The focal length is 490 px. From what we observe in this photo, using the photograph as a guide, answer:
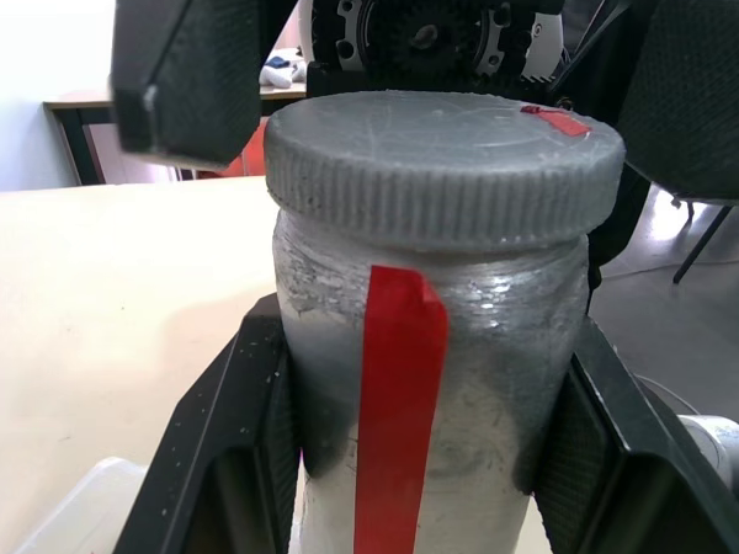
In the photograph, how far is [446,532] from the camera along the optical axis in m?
0.075

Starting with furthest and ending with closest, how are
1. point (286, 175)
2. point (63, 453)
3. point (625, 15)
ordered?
1. point (63, 453)
2. point (625, 15)
3. point (286, 175)

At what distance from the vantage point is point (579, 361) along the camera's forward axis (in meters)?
0.069

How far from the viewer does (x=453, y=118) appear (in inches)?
2.71

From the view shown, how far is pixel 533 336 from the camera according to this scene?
0.061 meters

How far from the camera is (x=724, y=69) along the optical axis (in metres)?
0.065

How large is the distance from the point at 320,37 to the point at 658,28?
0.231 feet

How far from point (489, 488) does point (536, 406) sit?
15 mm

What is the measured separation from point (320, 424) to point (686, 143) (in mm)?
68

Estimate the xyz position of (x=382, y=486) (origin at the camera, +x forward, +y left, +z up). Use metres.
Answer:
(0.070, -0.002, -0.030)

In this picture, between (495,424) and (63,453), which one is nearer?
(495,424)

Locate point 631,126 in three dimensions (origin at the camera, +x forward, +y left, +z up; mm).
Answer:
(79, -44, 25)

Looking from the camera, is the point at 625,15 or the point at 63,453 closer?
the point at 625,15

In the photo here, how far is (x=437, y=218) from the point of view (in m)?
0.054

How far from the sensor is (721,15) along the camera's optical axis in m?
0.065

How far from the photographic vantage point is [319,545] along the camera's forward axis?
0.275ft

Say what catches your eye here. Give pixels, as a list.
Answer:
- box (64, 521)
- lid (442, 166)

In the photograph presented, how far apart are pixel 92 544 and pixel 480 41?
270mm
